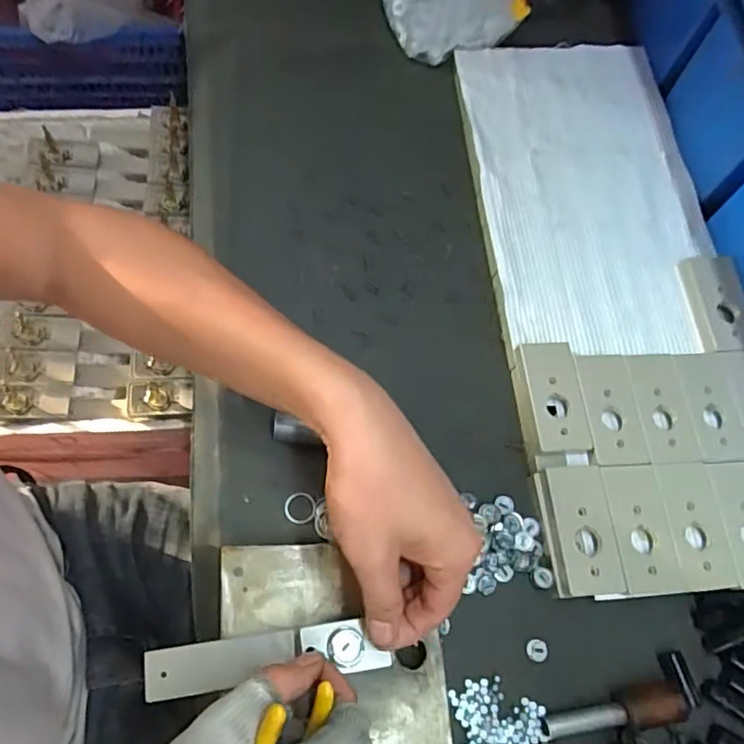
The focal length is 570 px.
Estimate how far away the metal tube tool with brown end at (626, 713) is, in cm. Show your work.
Endpoints: (544, 728), (686, 699)
Physical size ≈ 9.8 cm
Size in the image = √((686 - 544)² + (728 - 699)²) = 145 px
Depth = focal length · physical size / size in the image = 570 · 9.8 / 145 = 38.5 cm
